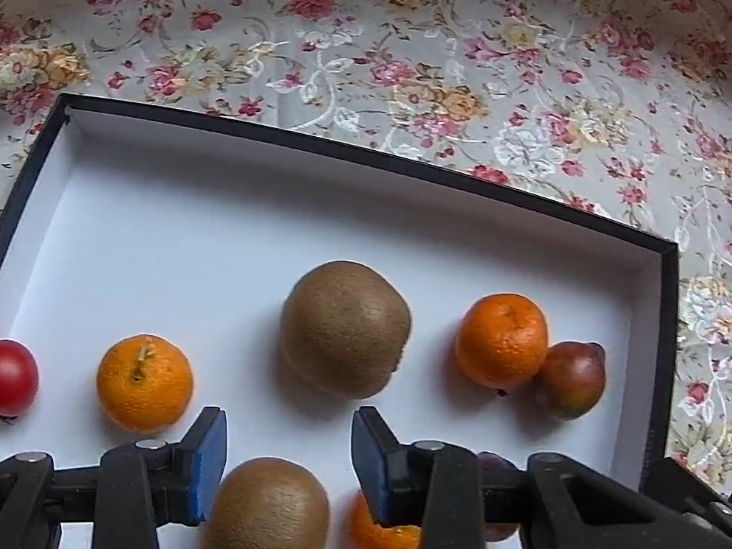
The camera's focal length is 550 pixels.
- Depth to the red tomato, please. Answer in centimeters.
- Approximately 22.4 cm
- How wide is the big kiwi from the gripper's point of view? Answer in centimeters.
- Approximately 5.2 cm
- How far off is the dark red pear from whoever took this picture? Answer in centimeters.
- Approximately 21.6 cm
